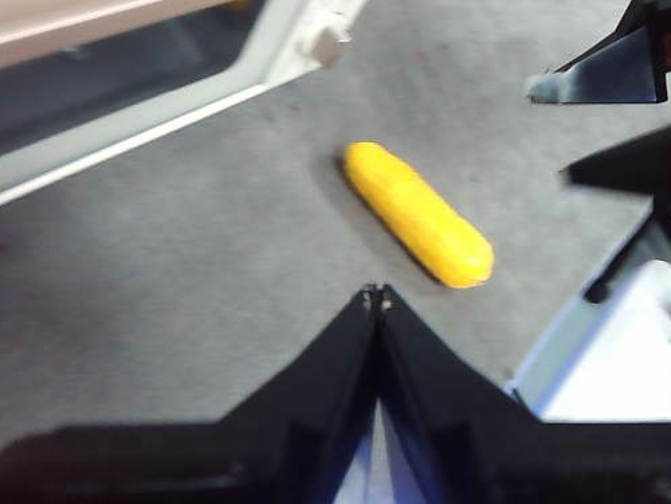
Q1. Checking: how far is the corn from my camera right now, in centimeters? Use a full sentence.
A1. From the lens, the corn is about 42.9 cm away.

Q2. In this image, is the corn narrower than 10 cm?
A2. Yes.

Q3. How long is the corn in reality, in centimeters? Use a full sentence.
A3. The physical length of the corn comes to roughly 13.9 cm.

